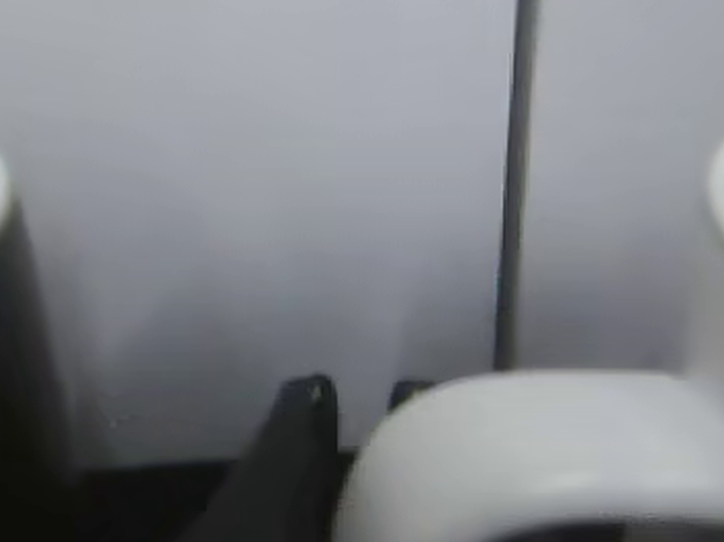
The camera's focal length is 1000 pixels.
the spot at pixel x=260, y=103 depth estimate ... 17.5 centimetres.
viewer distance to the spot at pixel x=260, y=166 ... 18.1 centimetres.
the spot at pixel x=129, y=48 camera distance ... 17.1 centimetres.
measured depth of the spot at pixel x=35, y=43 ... 17.2 centimetres.
